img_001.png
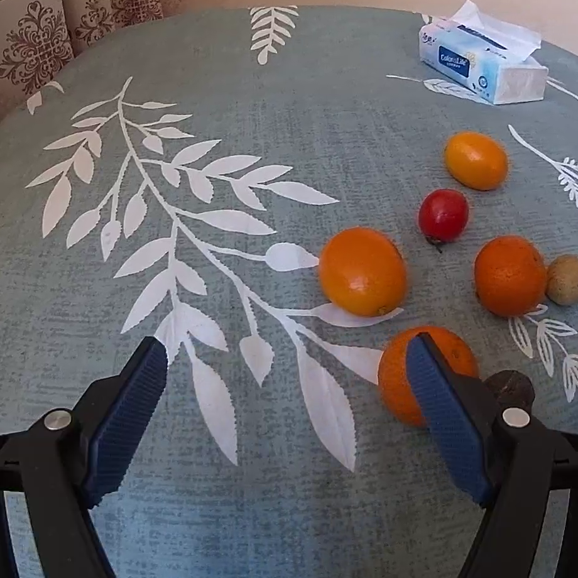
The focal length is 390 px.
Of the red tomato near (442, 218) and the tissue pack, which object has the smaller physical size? the red tomato
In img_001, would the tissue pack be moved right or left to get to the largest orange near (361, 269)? left
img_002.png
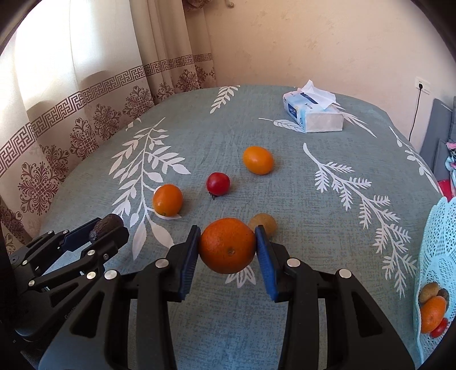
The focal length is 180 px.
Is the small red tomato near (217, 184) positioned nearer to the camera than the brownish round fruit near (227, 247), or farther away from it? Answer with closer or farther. farther
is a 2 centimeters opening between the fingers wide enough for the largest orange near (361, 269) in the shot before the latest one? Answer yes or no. no
